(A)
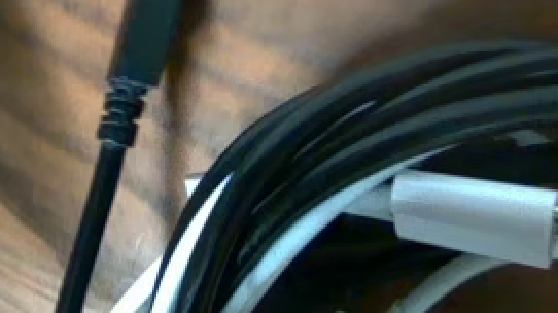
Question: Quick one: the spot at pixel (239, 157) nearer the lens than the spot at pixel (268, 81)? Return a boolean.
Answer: true

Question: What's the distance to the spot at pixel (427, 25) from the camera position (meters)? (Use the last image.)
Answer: From where the picture was taken, the spot at pixel (427, 25) is about 0.101 m away.

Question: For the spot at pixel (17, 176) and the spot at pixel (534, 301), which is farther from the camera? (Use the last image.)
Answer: Of the spot at pixel (17, 176) and the spot at pixel (534, 301), the one sitting further away is the spot at pixel (17, 176).

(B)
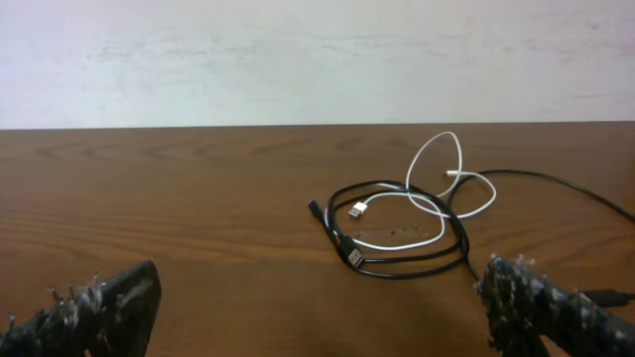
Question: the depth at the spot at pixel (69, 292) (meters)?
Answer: In this image, the depth of the spot at pixel (69, 292) is roughly 0.302 m.

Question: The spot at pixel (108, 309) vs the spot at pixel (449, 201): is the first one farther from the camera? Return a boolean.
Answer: false

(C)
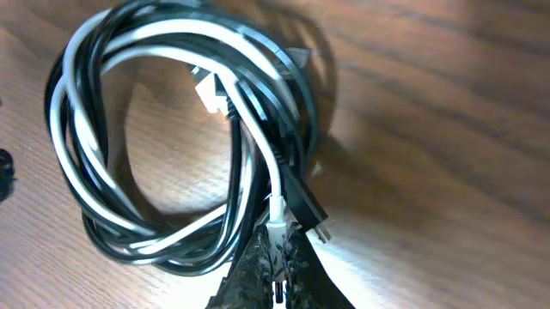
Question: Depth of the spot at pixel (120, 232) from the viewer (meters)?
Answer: In this image, the depth of the spot at pixel (120, 232) is roughly 0.132 m.

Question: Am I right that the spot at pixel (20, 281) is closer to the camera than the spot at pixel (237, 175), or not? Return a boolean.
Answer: false

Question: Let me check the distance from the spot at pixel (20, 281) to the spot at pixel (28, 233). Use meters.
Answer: The distance separating the spot at pixel (20, 281) and the spot at pixel (28, 233) is roughly 0.034 m.

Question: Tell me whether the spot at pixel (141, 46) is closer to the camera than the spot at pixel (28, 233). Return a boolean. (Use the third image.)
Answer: true

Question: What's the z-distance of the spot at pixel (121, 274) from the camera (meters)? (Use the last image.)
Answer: The spot at pixel (121, 274) appears at a camera distance of 0.149 m.

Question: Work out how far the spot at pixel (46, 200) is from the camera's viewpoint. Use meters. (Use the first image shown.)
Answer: The distance between the lens and the spot at pixel (46, 200) is 0.128 m.

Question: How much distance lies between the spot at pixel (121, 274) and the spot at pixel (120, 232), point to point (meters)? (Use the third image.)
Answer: Between the spot at pixel (121, 274) and the spot at pixel (120, 232), the distance is 0.034 m.

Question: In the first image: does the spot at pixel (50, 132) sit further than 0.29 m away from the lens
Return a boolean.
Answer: false

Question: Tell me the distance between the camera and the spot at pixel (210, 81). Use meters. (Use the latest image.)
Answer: The estimated depth of the spot at pixel (210, 81) from the camera is 0.120 m.

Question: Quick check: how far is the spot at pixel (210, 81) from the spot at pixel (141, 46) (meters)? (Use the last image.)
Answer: distance from the spot at pixel (210, 81) to the spot at pixel (141, 46) is roughly 0.030 m

